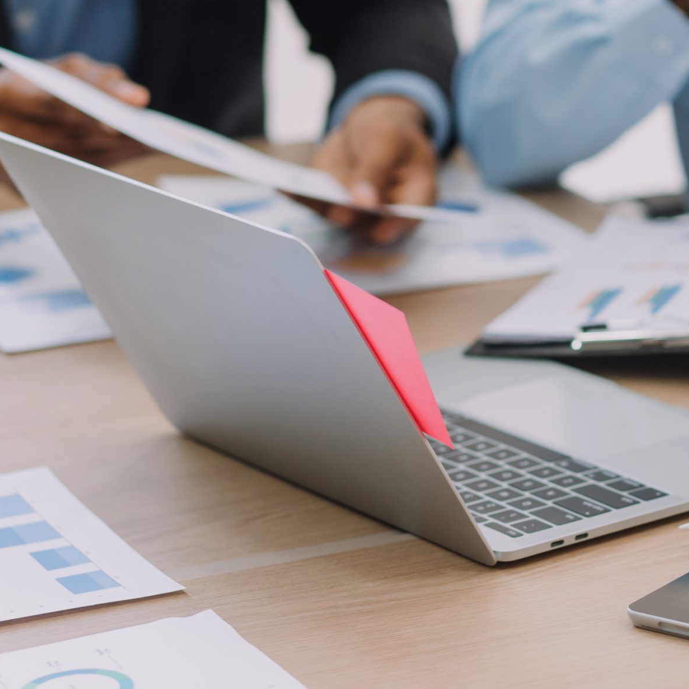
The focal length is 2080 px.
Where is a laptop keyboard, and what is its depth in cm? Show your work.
Pixel: (530, 482)
Opposite edges: (434, 452), (662, 497)
Size in the image = √((662 − 434)² + (497 − 452)²) = 232 px
Real size ≈ 11.0 cm
Depth = focal length × real size ÷ size in the image = 2080 × 11.0 ÷ 232 = 98.6 cm
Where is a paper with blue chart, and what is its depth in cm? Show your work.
Pixel: (422, 249)
Opposite edges: (158, 183), (572, 249)
Size in the image = √((572 − 158)² + (249 − 183)²) = 419 px
Real size ≈ 28.9 cm
Depth = focal length × real size ÷ size in the image = 2080 × 28.9 ÷ 419 = 143.5 cm
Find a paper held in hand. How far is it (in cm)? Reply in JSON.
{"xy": [193, 139], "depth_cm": 131.4}
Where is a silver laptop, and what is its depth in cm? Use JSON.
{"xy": [343, 407], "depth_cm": 90.3}
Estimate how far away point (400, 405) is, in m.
0.862
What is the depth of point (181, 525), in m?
0.957
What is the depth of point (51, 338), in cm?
120.3
